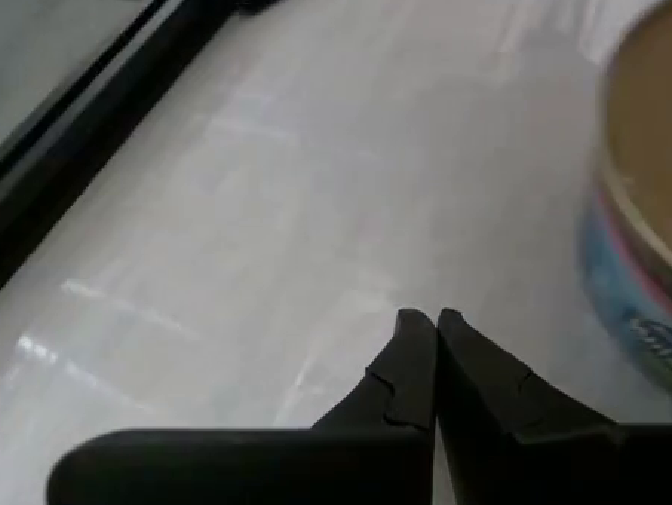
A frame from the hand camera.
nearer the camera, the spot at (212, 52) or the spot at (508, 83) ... The spot at (508, 83).
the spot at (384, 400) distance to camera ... 64 millimetres.
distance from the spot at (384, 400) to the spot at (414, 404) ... 4 millimetres.
